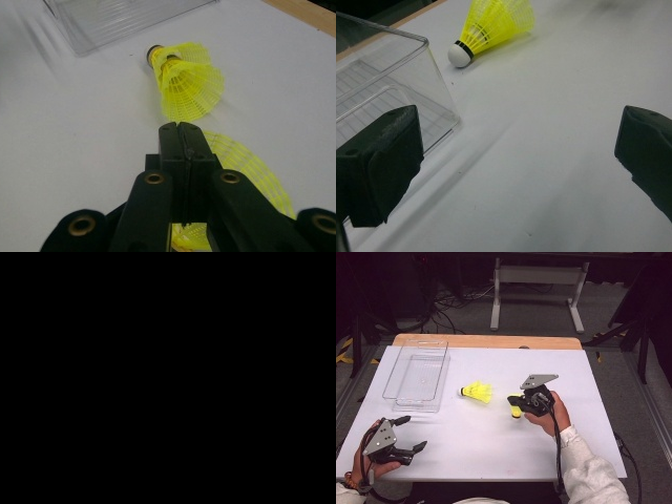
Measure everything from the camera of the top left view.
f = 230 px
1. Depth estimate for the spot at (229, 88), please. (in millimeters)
266 millimeters
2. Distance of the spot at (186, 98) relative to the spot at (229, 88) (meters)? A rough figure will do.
0.05 meters
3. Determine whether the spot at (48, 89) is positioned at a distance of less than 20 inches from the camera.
yes
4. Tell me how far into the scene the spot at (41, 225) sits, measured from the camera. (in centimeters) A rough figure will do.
18 centimeters
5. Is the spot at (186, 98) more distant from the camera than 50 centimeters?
no
